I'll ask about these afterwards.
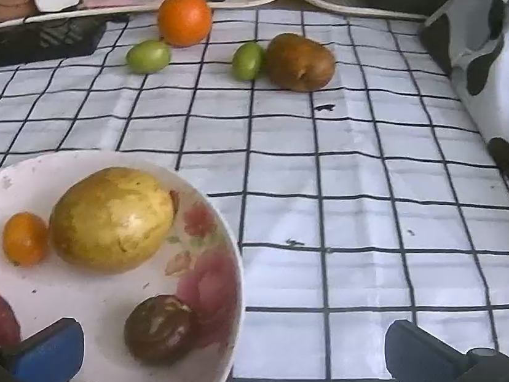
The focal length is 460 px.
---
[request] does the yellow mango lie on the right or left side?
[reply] Left
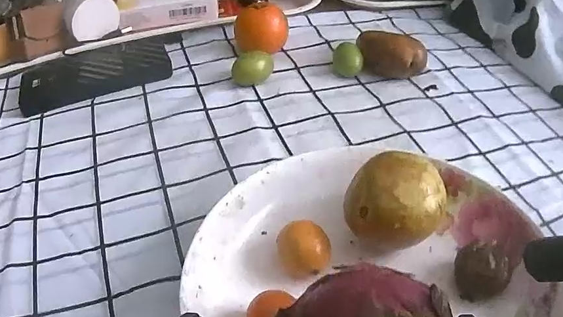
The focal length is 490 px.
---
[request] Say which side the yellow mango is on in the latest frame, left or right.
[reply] Right
